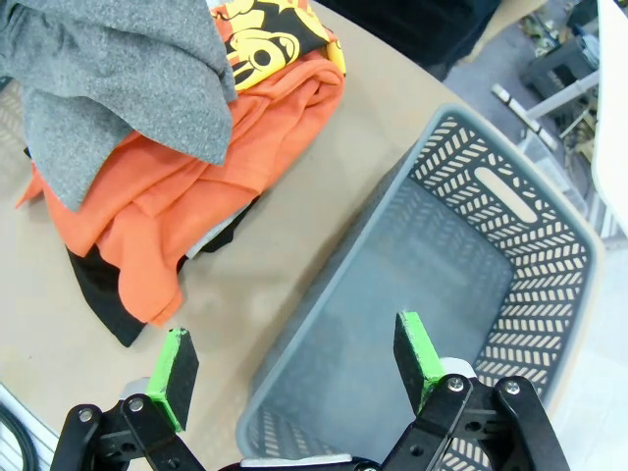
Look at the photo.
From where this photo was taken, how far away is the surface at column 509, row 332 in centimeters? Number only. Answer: 33.8
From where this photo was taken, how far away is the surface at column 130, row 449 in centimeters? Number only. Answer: 8.7
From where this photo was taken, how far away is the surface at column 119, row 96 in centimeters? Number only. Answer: 15.7
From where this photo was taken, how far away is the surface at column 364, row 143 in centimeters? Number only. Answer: 37.9
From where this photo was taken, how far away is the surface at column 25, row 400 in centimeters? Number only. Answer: 25.4
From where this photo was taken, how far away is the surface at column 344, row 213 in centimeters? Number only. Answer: 36.0
